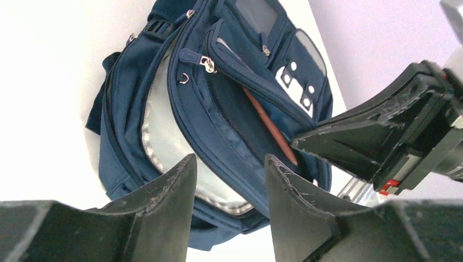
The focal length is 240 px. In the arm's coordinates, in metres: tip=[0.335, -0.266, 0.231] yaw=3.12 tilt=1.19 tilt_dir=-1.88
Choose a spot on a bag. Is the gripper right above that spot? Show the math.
Bag: at (193, 97)
Spot straight below the gripper: (138, 173)
Error right in the image ~ 0.001 m
Error up in the image ~ 0.059 m
Image right, in the arm's axes = (cos(yaw), sin(yaw)) = (cos(3.12), sin(3.12)) = (-1.000, 0.022)
Image up, in the arm's axes = (-sin(yaw), cos(yaw)) = (-0.022, -1.000)
Move = error right * image right + error up * image up = 0.001 * (-1.000, 0.022) + 0.059 * (-0.022, -1.000) = (-0.002, -0.059) m
Target = tip + move = (0.335, -0.266) + (-0.002, -0.059) = (0.333, -0.325) m
Distance to move = sqrt((-0.002)**2 + (-0.059)**2) = 0.059 m
Lined up (within 0.02 m)? 0.059 >= 0.02, so no
